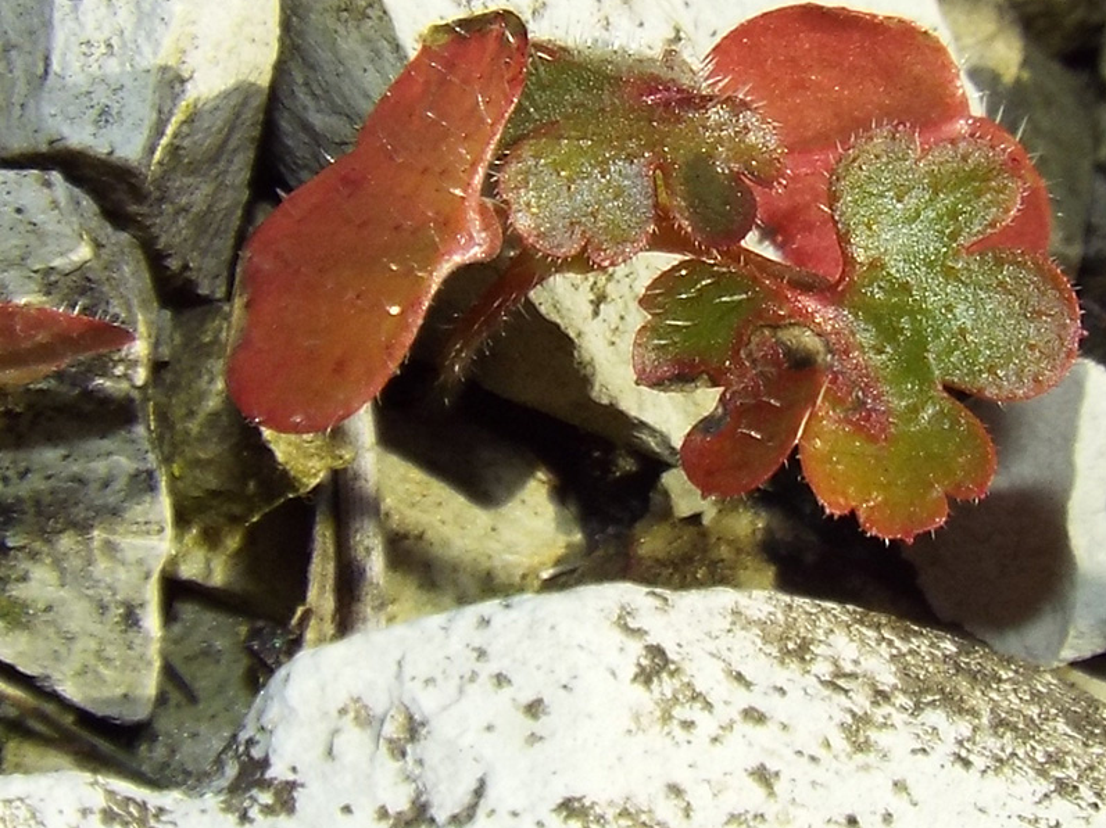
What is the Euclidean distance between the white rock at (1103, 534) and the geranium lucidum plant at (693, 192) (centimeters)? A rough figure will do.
~2 centimeters.
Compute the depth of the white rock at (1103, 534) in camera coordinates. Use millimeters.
~83 millimeters.
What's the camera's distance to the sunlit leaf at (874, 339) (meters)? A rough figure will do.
~0.07 meters.
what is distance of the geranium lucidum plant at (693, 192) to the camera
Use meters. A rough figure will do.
~0.07 meters.
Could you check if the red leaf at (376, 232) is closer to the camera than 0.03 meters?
No.
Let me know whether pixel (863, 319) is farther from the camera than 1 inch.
Yes.
